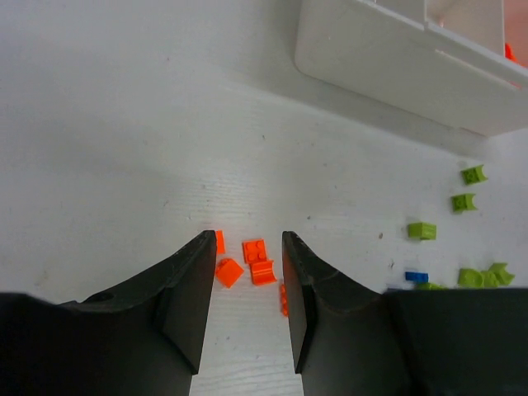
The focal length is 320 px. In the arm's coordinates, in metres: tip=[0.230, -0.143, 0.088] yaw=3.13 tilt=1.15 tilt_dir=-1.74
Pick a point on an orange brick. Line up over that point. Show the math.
Orange brick: at (228, 272)
Going straight down, the gripper lands at: (217, 251)
Gap right in the picture: about 0.005 m
Gap up in the picture: about -0.014 m
Picture right, in the arm's axes = (cos(yaw), sin(yaw)) = (cos(3.13), sin(3.13)) = (-1.000, 0.012)
Picture up, in the arm's axes = (-sin(yaw), cos(yaw)) = (-0.012, -1.000)
Move = gap right * picture right + gap up * picture up = 0.005 * (-1.000, 0.012) + (-0.014) * (-0.012, -1.000) = (-0.005, 0.014) m
New position = tip + move = (0.230, -0.143) + (-0.005, 0.014) = (0.225, -0.129) m
Length of the move = sqrt((-0.005)^2 + 0.014^2) = 0.015 m
Already lined up (within 0.02 m)? 0.015 < 0.02, so yes
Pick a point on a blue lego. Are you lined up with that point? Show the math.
Blue lego: at (418, 278)
Going straight down, the gripper lands at: (217, 251)
Gap right in the picture: about 0.171 m
Gap up in the picture: about -0.019 m
Picture right, in the arm's axes = (cos(yaw), sin(yaw)) = (cos(3.13), sin(3.13)) = (-1.000, 0.012)
Picture up, in the arm's axes = (-sin(yaw), cos(yaw)) = (-0.012, -1.000)
Move = gap right * picture right + gap up * picture up = 0.171 * (-1.000, 0.012) + (-0.019) * (-0.012, -1.000) = (-0.171, 0.021) m
New position = tip + move = (0.230, -0.143) + (-0.171, 0.021) = (0.059, -0.122) m
Length of the move = sqrt((-0.171)^2 + 0.021^2) = 0.172 m
Lined up (within 0.02 m)? 0.172 >= 0.02, so no
